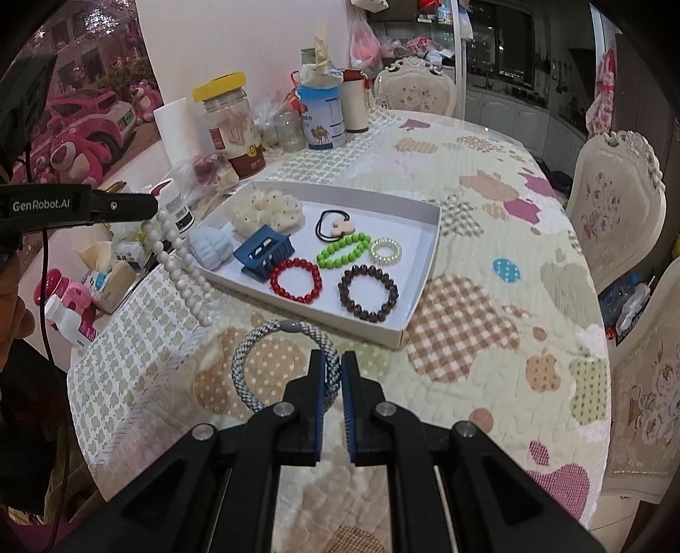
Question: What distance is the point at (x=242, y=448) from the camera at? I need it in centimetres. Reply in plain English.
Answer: It's 6.1 centimetres away.

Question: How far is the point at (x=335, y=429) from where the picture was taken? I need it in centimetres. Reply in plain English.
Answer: Maybe 19.7 centimetres.

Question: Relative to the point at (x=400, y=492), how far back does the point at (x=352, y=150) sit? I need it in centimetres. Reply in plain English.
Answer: Around 50.5 centimetres, I think.

